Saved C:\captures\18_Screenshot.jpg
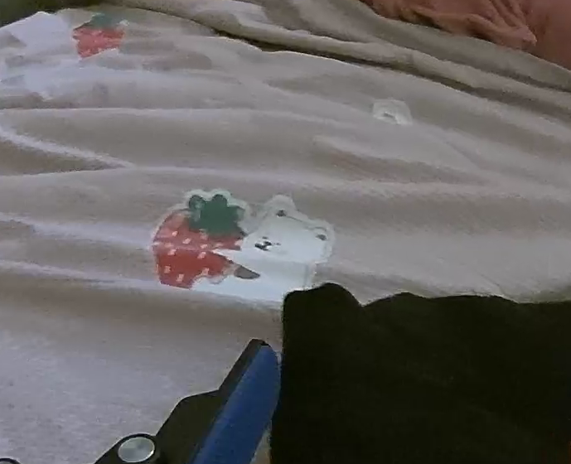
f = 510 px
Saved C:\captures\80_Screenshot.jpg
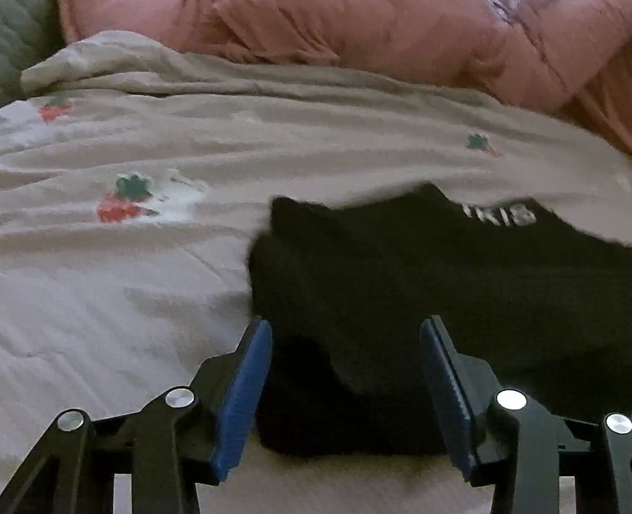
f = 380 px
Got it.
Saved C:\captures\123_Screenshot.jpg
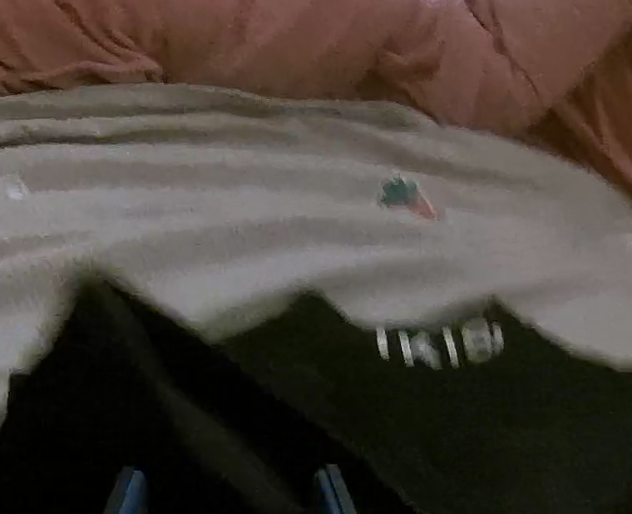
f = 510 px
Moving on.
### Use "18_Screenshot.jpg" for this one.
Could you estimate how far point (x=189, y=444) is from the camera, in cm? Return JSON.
{"result_cm": 8.2}

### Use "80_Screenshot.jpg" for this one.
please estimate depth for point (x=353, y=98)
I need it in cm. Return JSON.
{"result_cm": 50.5}

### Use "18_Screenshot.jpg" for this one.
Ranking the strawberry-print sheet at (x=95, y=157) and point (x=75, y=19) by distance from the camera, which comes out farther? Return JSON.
{"result": "point (x=75, y=19)"}

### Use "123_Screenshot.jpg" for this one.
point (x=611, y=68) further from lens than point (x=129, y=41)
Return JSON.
{"result": true}

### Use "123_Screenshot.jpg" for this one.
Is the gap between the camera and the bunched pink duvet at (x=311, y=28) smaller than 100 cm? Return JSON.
{"result": true}

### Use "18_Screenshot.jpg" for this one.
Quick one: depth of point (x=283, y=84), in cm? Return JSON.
{"result_cm": 39.9}

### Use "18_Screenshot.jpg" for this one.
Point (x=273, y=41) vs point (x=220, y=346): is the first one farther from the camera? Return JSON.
{"result": true}

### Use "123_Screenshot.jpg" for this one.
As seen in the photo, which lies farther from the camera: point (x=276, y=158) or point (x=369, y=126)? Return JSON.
{"result": "point (x=369, y=126)"}

